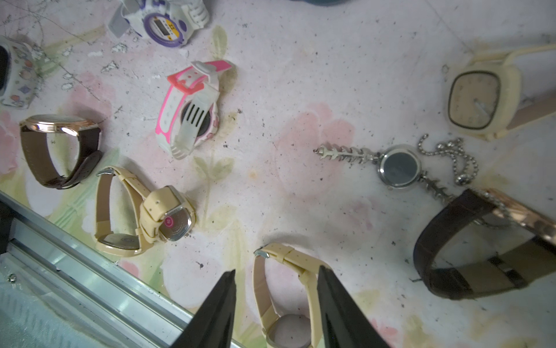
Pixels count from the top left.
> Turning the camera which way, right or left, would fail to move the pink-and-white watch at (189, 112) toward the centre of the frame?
right
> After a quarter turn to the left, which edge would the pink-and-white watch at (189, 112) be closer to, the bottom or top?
bottom
